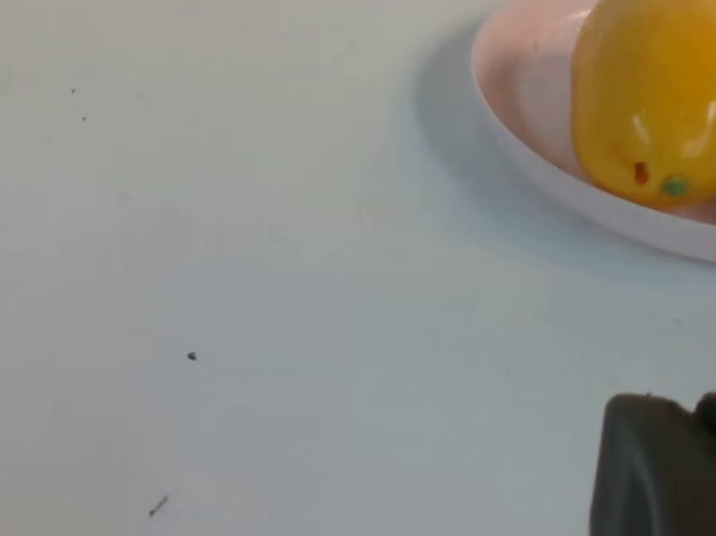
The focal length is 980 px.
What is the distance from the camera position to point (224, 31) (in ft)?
1.391

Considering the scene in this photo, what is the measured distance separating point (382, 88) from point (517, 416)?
16.9 centimetres

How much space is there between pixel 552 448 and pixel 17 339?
0.510ft

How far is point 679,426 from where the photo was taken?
0.339ft

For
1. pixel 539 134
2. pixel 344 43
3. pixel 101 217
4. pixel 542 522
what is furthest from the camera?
pixel 344 43

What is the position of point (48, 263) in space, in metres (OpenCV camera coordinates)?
(-0.100, -0.002, 0.312)

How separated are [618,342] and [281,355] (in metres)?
0.098

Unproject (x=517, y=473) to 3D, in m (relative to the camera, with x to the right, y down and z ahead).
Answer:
(0.041, 0.053, 0.258)

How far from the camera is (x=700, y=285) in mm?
312

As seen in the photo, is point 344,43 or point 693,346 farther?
point 344,43

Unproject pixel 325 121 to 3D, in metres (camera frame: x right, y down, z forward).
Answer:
(-0.012, -0.056, 0.376)

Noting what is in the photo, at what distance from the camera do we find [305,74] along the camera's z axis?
0.400m

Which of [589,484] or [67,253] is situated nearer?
[589,484]

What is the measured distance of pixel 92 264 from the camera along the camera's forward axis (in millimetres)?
312

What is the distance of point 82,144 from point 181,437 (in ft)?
0.475

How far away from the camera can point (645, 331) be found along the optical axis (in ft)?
0.975

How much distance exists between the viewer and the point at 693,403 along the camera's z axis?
276 mm

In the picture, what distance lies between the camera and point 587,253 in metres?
0.322

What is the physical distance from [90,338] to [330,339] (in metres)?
0.071

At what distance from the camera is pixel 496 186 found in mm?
347

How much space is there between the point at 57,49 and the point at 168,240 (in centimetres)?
13.7

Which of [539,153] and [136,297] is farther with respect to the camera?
[539,153]

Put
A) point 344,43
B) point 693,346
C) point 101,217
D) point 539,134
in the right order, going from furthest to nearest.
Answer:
point 344,43 > point 539,134 > point 101,217 > point 693,346
